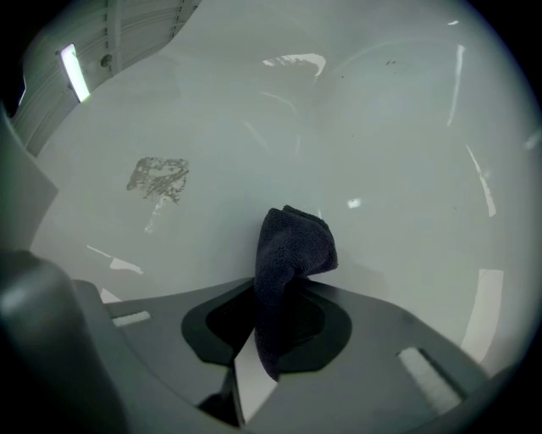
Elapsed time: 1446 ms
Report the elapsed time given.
1446 ms
Camera-to-point at (265, 287) range?
0.081 metres
How far does the camera sit from the dark folded cloth near (291, 247)?
0.083 metres
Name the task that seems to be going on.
Wiping a glossy white surface clean
What's the camera's distance to the point at (172, 172)?
0.106 metres
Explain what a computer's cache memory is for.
Cache memory keeps frequently used data close to the processor so it can be accessed faster.
Let me know the depth of the point at (179, 268).
0.093 metres
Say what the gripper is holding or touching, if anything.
The gripper is holding a dark blue cloth.
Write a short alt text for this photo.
A gripper holds a dark cloth over a shiny white surface with a brownish-grey smudge.
